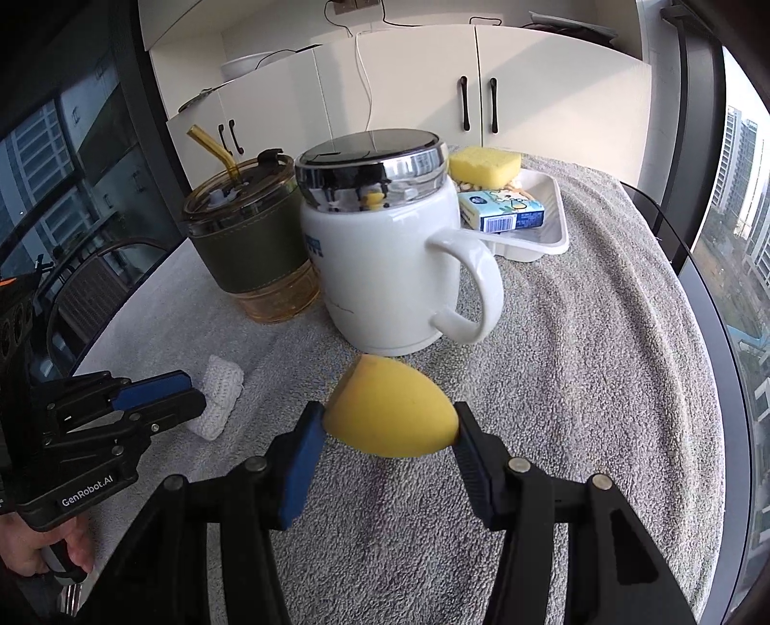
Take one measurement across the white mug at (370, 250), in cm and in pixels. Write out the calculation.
Real size ≈ 7.8 cm
Edge pixels: (314, 269), (460, 222)
Apparent size = sqrt((460 - 314)^2 + (269 - 222)^2) = 153 px
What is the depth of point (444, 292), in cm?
15.6
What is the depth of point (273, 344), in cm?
20.6
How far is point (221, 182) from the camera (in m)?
0.18
